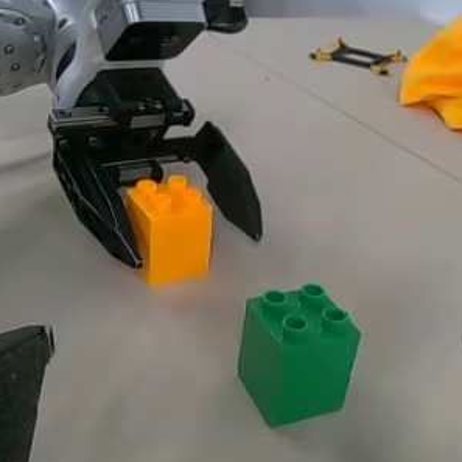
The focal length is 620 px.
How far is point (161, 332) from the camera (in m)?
0.270
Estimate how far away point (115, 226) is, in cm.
29.2
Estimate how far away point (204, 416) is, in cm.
23.2
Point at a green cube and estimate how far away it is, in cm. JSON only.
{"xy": [299, 346], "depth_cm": 21.5}
